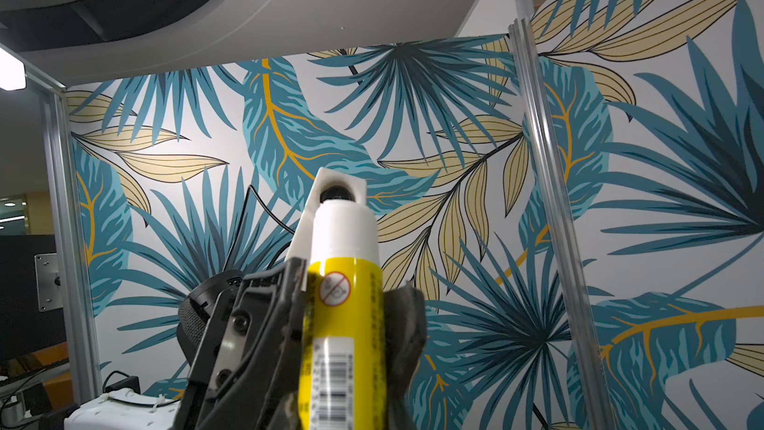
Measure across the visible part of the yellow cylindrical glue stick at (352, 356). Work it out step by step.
Physical span ≈ 2.2 cm
Opposite edges: (303, 356), (384, 356)
Span in the image = 384 − 303 = 81 px
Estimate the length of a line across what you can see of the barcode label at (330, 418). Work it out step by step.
Physical span ≈ 1.0 cm
Opposite edges: (309, 418), (353, 420)
Span in the image = √((353 − 309)² + (420 − 418)²) = 44 px
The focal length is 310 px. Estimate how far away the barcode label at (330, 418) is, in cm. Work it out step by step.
Distance = focal length × physical span ÷ span in the image = 310 × 1.0 ÷ 44 = 7.0 cm
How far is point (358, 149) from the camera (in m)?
0.668
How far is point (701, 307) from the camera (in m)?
0.489
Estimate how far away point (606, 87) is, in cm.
57.3
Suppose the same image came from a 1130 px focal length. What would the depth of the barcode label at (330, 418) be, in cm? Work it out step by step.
Distance = focal length × physical span ÷ span in the image = 1130 × 1.0 ÷ 44 = 25.7 cm
